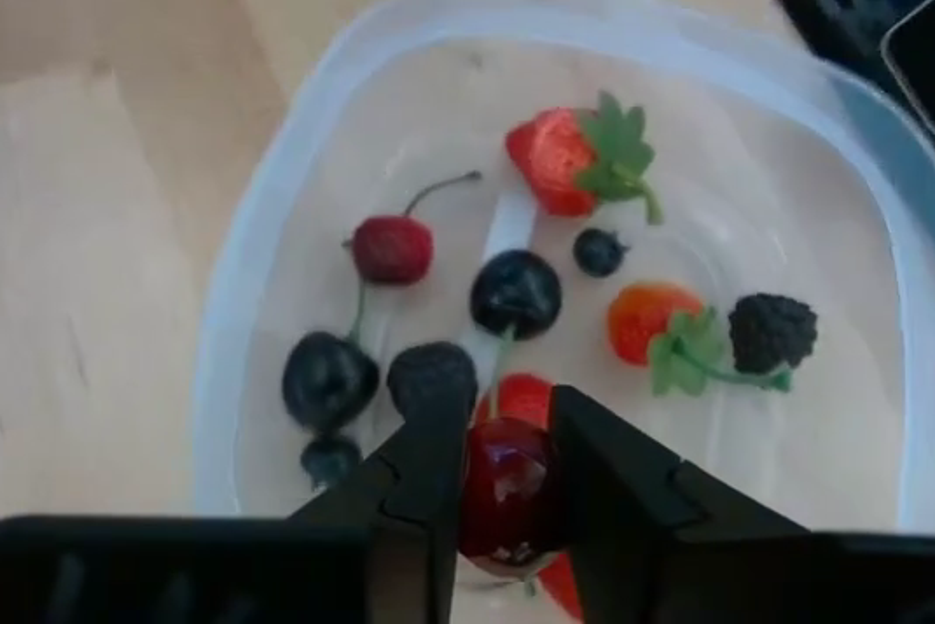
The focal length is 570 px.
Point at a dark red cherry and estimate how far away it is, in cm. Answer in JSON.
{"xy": [504, 490], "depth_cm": 7.9}
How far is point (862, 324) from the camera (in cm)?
17.6
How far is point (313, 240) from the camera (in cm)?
17.2
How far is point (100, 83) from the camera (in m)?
0.177
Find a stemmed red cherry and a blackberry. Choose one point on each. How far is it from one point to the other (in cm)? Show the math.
Stemmed red cherry: pixel (392, 250), depth ≈ 15.7 cm
Blackberry: pixel (771, 327), depth ≈ 14.6 cm
Gap across the image ≈ 10.2 cm
Depth gap = 15.7 − 14.6 = 1.1 cm
Straight-line distance = √(gap across the image² + depth gap²) = √(10.2² + 1.1²) = 10.3 cm
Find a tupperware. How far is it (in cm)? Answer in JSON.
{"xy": [264, 327], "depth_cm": 16.4}
